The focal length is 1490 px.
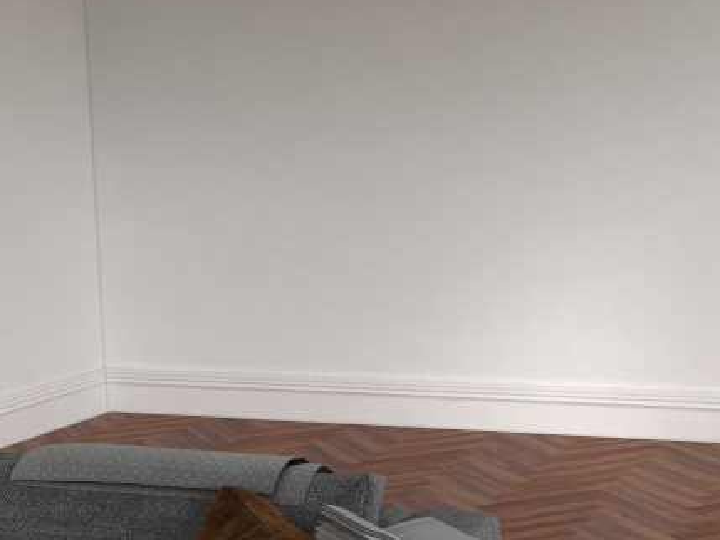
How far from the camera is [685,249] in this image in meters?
6.86

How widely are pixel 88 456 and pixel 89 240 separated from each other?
4733mm

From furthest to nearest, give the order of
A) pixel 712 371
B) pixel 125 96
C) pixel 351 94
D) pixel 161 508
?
pixel 125 96
pixel 351 94
pixel 712 371
pixel 161 508

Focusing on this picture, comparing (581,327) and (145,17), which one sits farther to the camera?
(145,17)

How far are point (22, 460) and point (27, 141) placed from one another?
4296mm

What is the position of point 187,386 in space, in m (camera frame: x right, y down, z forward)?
(-0.92, 0.62, 7.99)

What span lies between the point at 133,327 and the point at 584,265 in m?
2.55

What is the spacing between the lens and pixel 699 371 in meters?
6.89

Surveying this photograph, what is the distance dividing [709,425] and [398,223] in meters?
1.82

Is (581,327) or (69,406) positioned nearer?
(581,327)

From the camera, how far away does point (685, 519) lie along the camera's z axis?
18.4 ft

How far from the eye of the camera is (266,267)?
7.76 meters

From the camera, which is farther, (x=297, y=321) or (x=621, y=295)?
(x=297, y=321)

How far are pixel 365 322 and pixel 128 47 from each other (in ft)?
6.36

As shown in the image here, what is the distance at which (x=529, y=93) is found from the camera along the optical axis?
23.3ft

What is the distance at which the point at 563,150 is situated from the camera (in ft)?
23.1

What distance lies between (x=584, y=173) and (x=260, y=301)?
6.12 ft

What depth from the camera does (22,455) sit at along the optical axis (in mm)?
3570

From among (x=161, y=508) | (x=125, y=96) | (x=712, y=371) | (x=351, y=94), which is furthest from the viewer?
(x=125, y=96)

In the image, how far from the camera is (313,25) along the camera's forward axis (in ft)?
24.6

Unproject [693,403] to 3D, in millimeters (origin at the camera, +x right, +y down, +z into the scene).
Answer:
(1568, 627, 6894)

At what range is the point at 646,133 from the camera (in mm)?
6881

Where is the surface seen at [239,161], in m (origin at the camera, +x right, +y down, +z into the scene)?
(-0.62, -0.56, 7.76)
